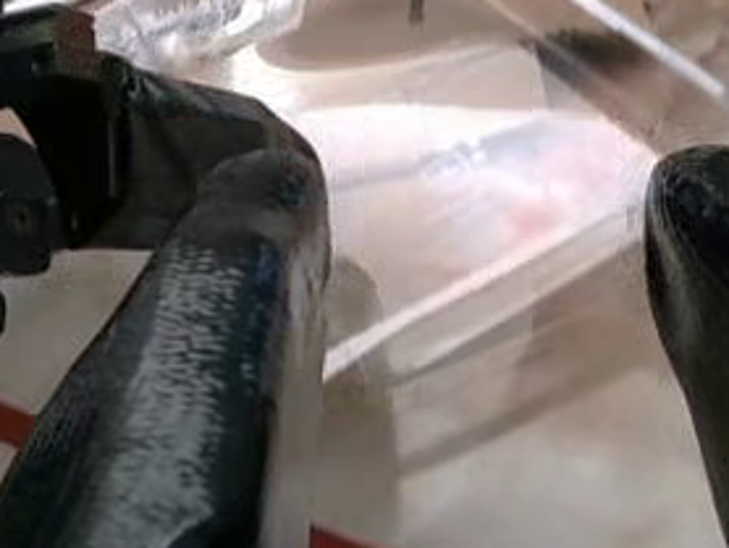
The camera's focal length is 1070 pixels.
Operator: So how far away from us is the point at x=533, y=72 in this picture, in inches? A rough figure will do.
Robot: 11 in
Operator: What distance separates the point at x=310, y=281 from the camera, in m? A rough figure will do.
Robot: 0.08 m
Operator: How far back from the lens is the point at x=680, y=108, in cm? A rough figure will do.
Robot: 25 cm
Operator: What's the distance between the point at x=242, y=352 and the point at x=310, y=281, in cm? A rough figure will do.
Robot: 2 cm
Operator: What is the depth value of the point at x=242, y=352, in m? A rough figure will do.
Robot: 0.06 m
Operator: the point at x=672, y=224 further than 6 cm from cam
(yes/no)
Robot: yes
